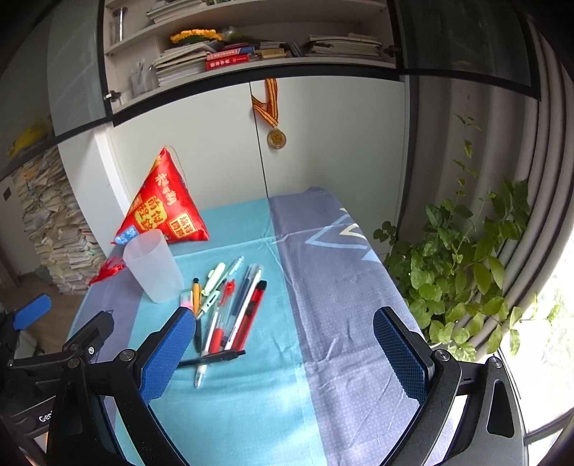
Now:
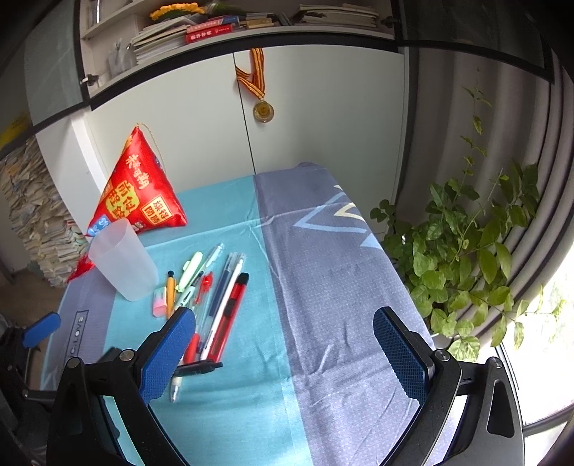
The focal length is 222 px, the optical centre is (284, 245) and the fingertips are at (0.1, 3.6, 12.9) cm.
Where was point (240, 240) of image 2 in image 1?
[259, 254]
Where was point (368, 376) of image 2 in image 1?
[368, 364]
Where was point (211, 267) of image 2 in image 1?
[233, 276]
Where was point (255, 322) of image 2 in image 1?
[272, 320]
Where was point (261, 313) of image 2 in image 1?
[277, 312]
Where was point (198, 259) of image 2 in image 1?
[221, 268]
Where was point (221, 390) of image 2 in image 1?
[241, 376]
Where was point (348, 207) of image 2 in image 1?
[352, 227]
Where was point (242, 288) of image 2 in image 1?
[261, 292]
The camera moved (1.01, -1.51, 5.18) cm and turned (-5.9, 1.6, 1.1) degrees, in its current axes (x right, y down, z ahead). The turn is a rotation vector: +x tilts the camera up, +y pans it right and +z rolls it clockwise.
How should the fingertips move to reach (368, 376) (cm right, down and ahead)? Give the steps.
Same point in image 1: (368, 364)
Lens distortion: too large to triangulate
Estimated depth ~ 16.7 cm
Right of the camera ~ 7.7 cm
Down from the camera ~ 12.2 cm
Offset = (right, down, depth) - fingertips = (7.7, 12.2, 16.7) - (0.1, 3.6, 12.9) = (7.6, 8.6, 3.8) cm
Between the fingers? no
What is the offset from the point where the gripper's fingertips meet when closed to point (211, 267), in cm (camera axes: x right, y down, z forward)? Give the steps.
Same point in image 1: (233, 276)
Lens distortion: too large to triangulate
Estimated depth ~ 29.0 cm
Right of the camera ~ -10.1 cm
Down from the camera ~ 3.1 cm
Offset = (right, down, depth) - fingertips = (-10.1, 3.1, 29.0) - (0.1, 3.6, 12.9) = (-10.2, -0.5, 16.1) cm
Between the fingers? no
